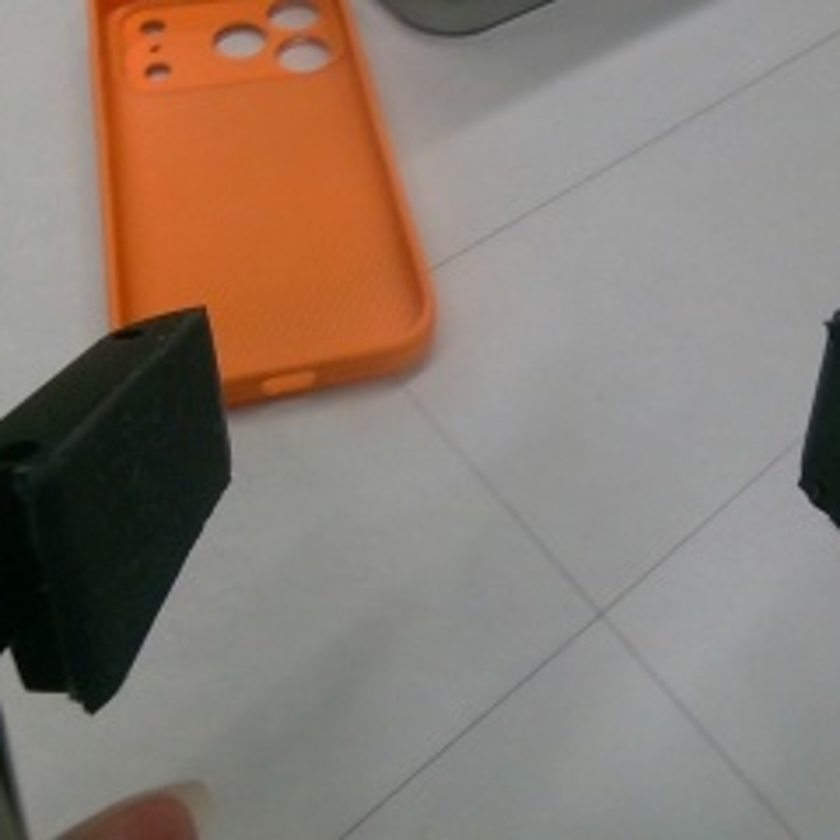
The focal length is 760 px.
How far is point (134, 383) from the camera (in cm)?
8.1
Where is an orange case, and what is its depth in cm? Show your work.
Position in the image: (257, 218)
Edges: (106, 206), (396, 187)
Span in pixels = √((396 - 106)² + (206 - 187)²) = 291 px
Physical span ≈ 7.6 cm
Distance = focal length · physical span / span in pixels = 760 · 7.6 / 291 = 19.8 cm
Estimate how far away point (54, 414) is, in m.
0.074
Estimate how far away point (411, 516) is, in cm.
16.8
